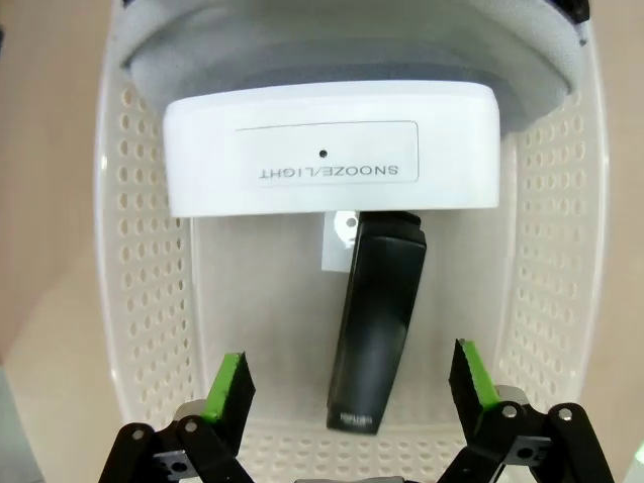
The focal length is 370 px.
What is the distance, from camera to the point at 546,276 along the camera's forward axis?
0.157 m

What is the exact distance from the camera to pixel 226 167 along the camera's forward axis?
0.129 metres

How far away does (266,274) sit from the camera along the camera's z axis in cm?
20.9

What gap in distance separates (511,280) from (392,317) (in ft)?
0.279

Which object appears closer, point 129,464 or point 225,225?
point 129,464

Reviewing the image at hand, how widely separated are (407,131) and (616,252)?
0.181 m

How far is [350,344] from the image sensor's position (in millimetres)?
166

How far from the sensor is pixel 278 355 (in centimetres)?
21.3

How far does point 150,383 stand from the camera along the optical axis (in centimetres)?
16.3

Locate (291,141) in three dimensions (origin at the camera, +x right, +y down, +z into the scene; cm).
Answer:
(-1.1, -3.5, 12.5)

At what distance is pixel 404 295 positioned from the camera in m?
0.158

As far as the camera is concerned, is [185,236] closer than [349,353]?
No

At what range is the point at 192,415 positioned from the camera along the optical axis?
0.323 ft

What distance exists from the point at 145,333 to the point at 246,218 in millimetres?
86

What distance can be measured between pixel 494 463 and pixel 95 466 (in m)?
0.345

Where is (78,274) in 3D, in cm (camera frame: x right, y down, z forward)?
(-17.9, 2.3, 22.7)

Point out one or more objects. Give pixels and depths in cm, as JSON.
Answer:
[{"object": "stapler", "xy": [376, 321], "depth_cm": 16.2}, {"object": "white box", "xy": [332, 150], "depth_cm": 12.4}]

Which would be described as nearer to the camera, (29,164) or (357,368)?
(357,368)
